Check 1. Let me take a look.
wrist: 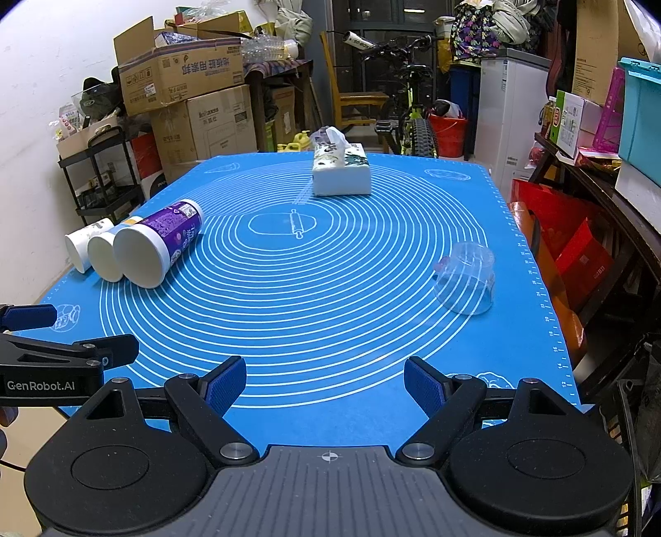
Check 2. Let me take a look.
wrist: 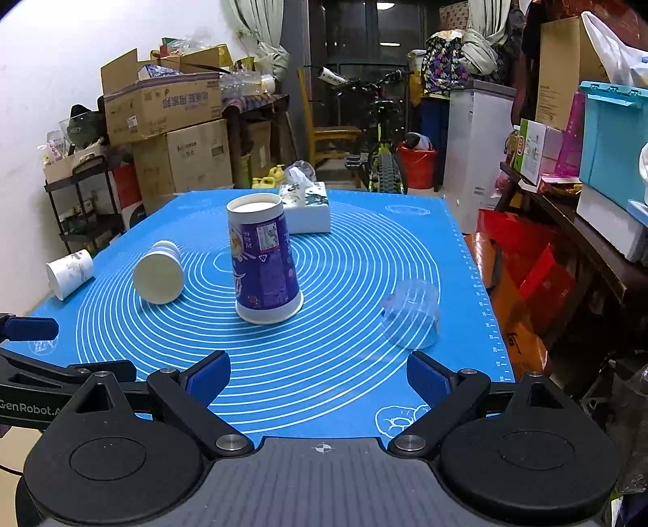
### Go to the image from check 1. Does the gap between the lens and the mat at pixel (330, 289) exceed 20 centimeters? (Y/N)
Y.

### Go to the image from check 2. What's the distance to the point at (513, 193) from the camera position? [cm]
Maybe 101.3 centimeters.

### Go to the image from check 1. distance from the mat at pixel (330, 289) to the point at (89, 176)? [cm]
~141.4 centimeters

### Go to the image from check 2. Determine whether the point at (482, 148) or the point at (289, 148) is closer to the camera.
Pretty sure it's the point at (482, 148).

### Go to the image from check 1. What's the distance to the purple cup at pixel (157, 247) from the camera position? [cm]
Roughly 29.2 centimeters.

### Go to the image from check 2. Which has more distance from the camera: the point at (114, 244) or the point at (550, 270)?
I think the point at (550, 270).

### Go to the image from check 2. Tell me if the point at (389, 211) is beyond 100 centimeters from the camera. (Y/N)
N.

